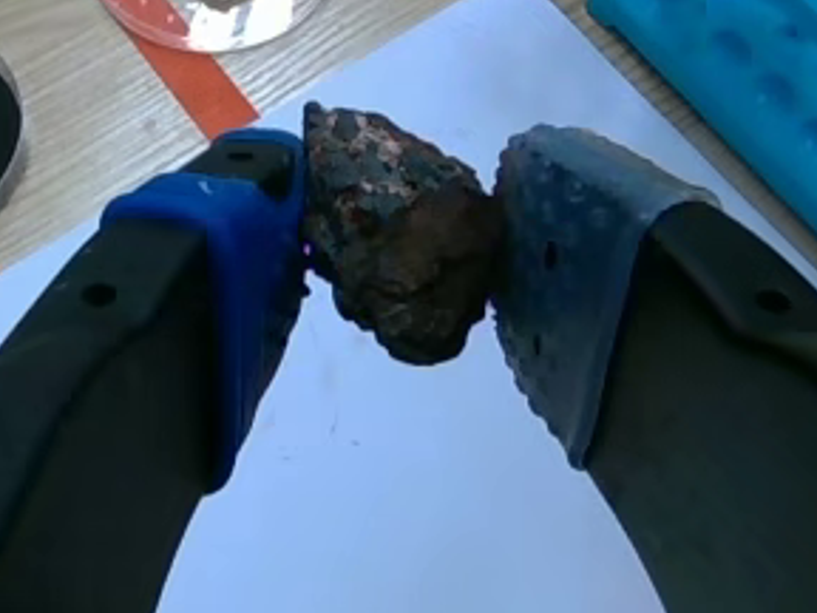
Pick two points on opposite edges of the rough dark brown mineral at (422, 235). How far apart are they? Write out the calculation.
Real span ~ 2.5 cm
Endpoints: (301, 232), (500, 237)
Span in pixels = sqrt((500 - 301)**2 + (237 - 232)**2) = 199 px
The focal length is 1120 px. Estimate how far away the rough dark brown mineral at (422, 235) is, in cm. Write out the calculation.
Distance = focal length * real span / span in pixels = 1120 * 2.5 / 199 = 14.1 cm
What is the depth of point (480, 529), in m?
0.32
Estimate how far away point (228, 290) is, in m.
0.12
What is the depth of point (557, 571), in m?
0.32
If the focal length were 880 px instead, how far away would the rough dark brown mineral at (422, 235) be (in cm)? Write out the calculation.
Distance = focal length * real span / span in pixels = 880 * 2.5 / 199 = 11.1 cm
